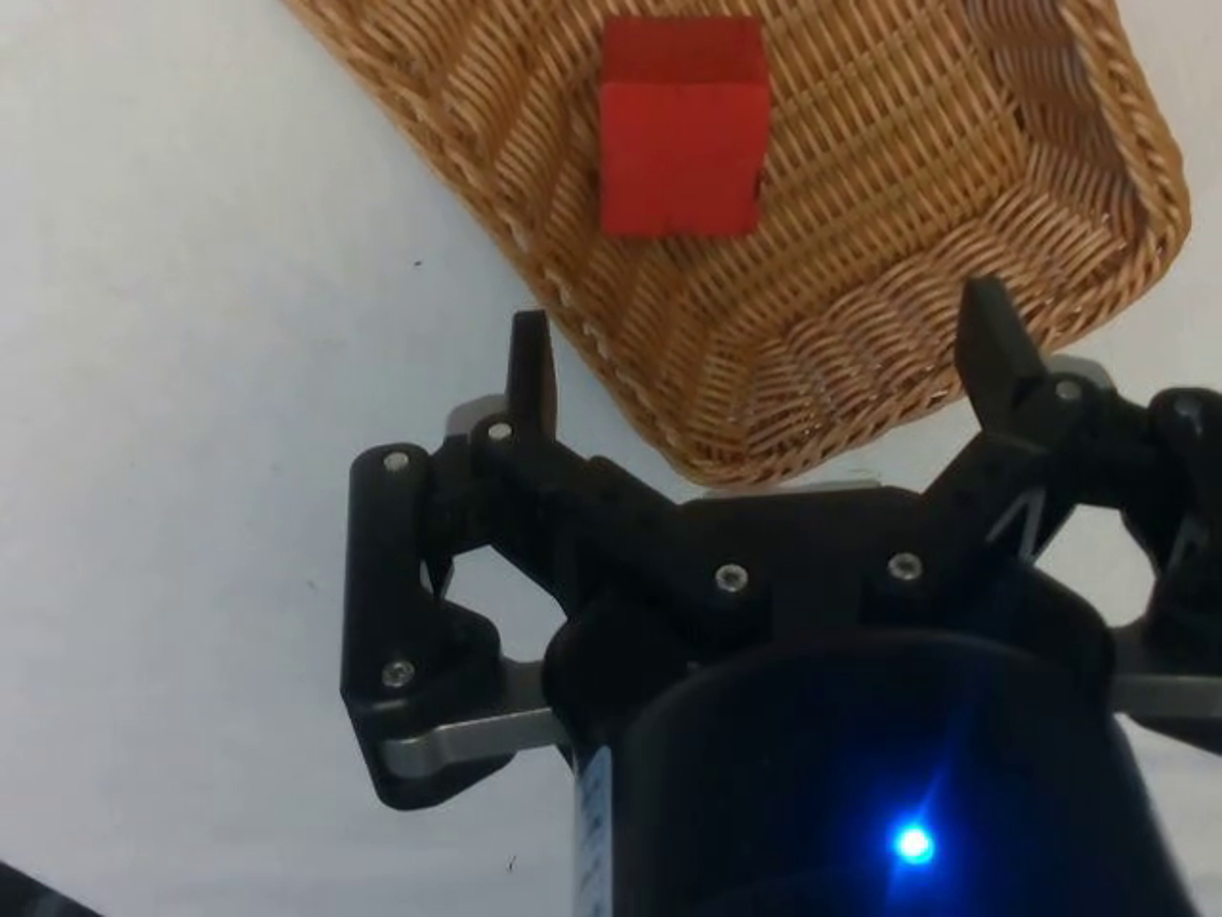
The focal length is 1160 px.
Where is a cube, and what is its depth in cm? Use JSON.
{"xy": [684, 100], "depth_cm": 33.8}
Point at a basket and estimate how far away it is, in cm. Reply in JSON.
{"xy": [961, 138], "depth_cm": 41.0}
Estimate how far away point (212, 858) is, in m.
0.680
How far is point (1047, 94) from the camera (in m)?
0.378
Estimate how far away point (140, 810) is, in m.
0.649
